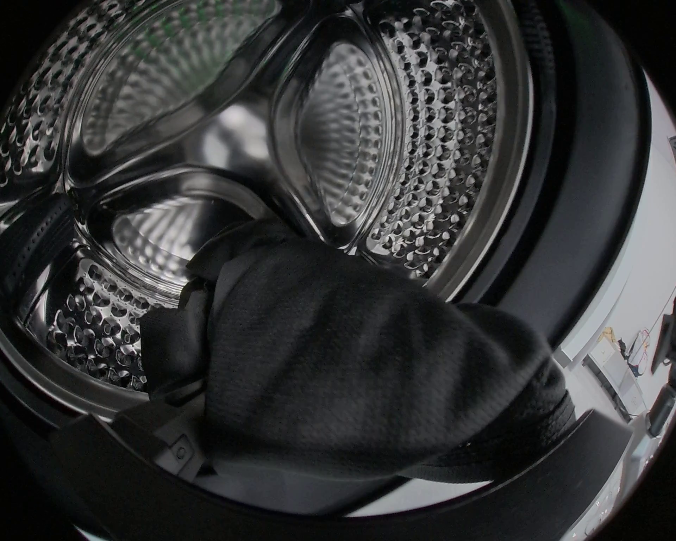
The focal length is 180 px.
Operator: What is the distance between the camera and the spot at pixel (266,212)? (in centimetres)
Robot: About 22.2 centimetres
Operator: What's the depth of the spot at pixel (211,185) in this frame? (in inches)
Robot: About 6.9 inches
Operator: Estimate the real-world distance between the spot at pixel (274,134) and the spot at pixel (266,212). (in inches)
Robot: About 3.8 inches
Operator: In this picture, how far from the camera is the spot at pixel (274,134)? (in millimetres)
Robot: About 167 millimetres
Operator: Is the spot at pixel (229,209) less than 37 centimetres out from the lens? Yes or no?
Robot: Yes
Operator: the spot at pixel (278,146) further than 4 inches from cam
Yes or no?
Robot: Yes
